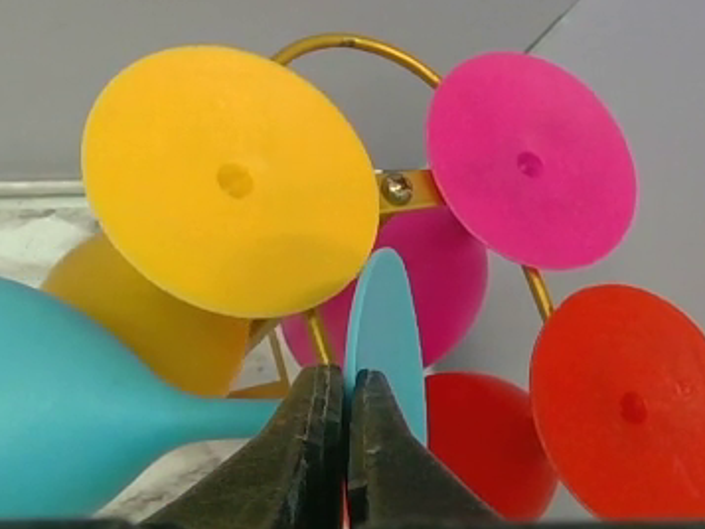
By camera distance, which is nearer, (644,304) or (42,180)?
(644,304)

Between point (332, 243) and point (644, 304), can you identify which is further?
point (644, 304)

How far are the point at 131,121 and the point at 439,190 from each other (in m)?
0.092

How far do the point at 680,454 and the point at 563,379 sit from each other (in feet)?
0.138

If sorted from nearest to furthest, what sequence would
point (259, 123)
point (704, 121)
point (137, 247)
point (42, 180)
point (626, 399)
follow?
point (137, 247) → point (259, 123) → point (626, 399) → point (704, 121) → point (42, 180)

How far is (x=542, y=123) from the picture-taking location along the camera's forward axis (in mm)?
250

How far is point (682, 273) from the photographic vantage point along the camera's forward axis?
0.431 m

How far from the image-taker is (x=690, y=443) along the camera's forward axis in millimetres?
224

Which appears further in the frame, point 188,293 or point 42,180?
point 42,180

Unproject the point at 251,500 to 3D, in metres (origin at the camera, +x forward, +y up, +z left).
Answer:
(0.082, -0.025, 0.011)

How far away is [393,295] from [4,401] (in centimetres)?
8.9

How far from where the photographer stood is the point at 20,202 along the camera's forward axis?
521 millimetres

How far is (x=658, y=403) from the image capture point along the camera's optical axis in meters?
0.227

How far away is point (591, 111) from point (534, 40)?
0.922 ft

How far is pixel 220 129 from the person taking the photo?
0.191m

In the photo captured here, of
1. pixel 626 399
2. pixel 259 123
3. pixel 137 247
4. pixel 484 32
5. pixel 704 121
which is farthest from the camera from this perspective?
pixel 484 32

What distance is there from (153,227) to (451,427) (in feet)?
0.518

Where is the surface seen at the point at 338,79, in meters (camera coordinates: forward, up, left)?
(0.510, 0.120, 0.009)

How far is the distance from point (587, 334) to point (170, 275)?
124 mm

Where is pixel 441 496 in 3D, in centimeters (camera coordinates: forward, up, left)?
(8.3, -2.5, -1.0)

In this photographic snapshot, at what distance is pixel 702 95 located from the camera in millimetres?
413

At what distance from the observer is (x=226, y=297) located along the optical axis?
178 millimetres

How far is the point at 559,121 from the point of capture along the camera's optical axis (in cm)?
25.2
